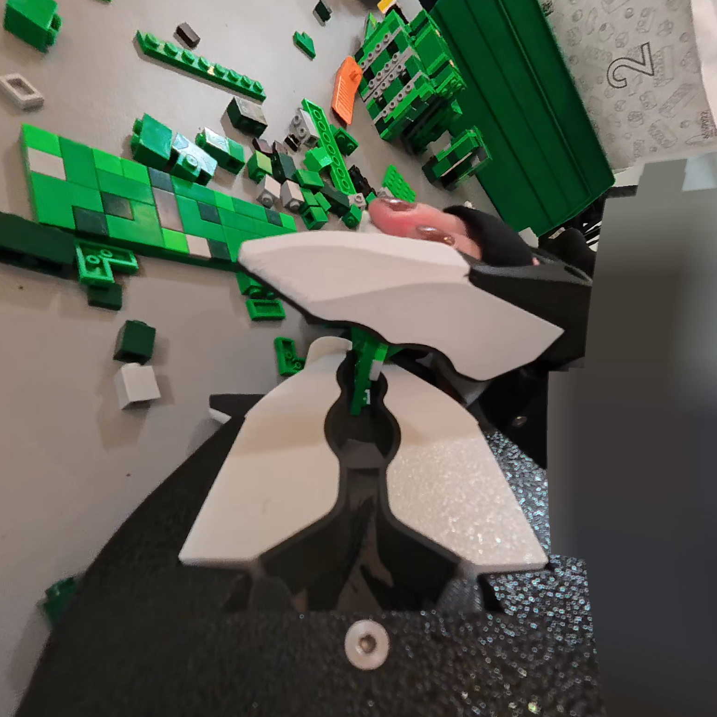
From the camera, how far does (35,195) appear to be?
10.6 cm

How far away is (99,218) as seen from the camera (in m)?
0.12

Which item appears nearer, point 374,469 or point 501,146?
point 374,469

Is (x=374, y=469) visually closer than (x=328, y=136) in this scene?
Yes

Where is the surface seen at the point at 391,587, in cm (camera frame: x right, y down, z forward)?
(1.4, 9.5, 14.7)

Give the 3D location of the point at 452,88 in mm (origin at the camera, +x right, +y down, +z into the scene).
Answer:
(75, -211, 311)

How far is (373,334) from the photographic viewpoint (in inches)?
3.96

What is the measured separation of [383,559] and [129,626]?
0.04 metres

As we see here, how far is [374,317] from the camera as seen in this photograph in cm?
9.7

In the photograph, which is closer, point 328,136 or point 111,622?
point 111,622

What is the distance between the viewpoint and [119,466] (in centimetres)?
9.9

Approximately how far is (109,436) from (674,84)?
1.686ft

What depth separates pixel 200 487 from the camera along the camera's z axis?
75mm

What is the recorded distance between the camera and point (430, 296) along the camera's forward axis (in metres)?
0.10

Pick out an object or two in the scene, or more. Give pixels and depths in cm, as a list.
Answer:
- green bin (520, 98): 44.2 cm
- flat green tiled plate (134, 199): 12.7 cm
- built green block (409, 79): 30.2 cm
- green Lego assembly (364, 385): 12.0 cm
- paper bag (640, 35): 35.3 cm
- grey table (13, 421): 8.8 cm

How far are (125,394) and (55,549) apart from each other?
3.9 centimetres

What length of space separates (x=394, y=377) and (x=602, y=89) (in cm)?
47.1

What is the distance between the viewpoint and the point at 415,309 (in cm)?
9.7
